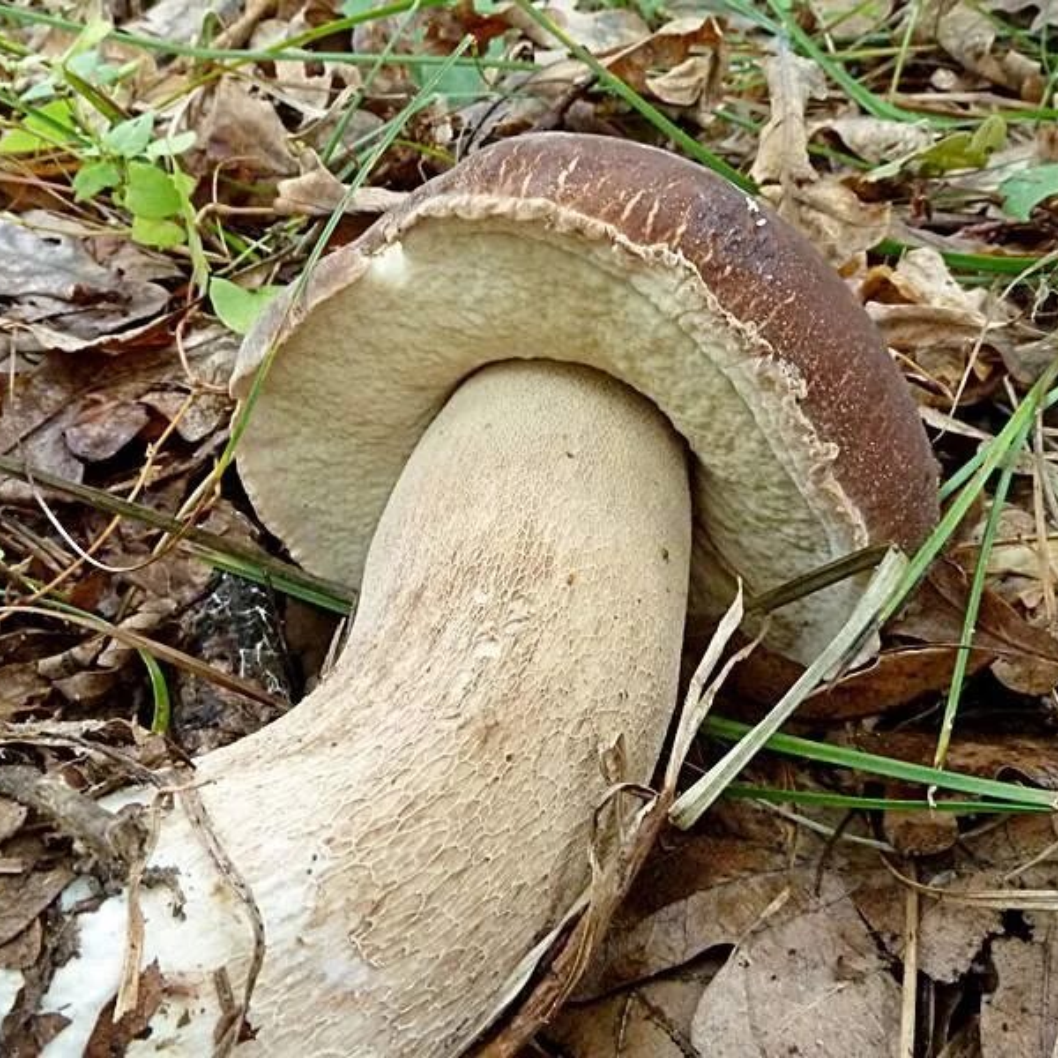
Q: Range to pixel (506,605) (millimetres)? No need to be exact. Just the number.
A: 281
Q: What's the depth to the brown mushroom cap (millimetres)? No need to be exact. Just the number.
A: 279
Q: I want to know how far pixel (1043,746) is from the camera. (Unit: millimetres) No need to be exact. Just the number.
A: 310
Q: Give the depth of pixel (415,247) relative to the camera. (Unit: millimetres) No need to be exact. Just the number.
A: 282
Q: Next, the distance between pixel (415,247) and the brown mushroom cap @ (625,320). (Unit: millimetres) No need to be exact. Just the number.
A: 35
